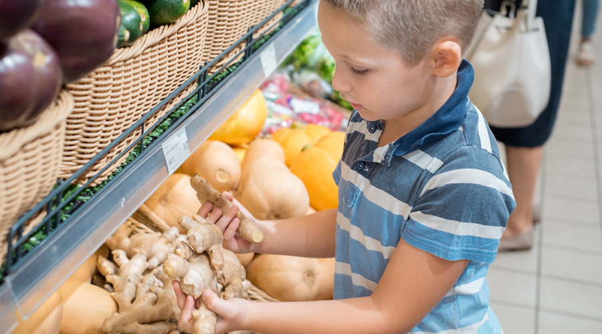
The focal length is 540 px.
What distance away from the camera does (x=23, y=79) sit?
470 millimetres

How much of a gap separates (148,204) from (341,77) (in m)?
0.72

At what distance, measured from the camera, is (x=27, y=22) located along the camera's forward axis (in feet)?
1.51

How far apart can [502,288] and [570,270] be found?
372mm

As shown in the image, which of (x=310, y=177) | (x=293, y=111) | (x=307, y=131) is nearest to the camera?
(x=310, y=177)

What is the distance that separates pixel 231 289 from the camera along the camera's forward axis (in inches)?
32.6

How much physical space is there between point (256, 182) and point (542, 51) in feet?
3.94

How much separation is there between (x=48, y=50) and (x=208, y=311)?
1.33 feet

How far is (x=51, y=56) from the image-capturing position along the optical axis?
1.66ft

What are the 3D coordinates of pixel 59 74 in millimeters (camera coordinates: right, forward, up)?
(-234, 524, 90)

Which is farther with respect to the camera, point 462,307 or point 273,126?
point 273,126

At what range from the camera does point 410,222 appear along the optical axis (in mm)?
820

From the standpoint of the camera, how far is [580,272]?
7.95 ft

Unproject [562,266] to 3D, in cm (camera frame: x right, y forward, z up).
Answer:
(119, 247, -46)

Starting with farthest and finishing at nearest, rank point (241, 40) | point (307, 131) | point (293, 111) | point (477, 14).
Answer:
point (293, 111) → point (307, 131) → point (241, 40) → point (477, 14)

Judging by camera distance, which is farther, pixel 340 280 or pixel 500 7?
pixel 500 7

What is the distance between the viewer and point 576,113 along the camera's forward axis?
404cm

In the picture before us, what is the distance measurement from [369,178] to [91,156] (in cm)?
44

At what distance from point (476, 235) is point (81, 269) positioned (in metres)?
0.75

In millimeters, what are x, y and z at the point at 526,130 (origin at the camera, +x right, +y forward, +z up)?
(939, 2250, 152)

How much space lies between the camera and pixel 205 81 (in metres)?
0.99

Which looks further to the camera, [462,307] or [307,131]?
[307,131]

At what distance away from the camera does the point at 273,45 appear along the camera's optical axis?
128cm
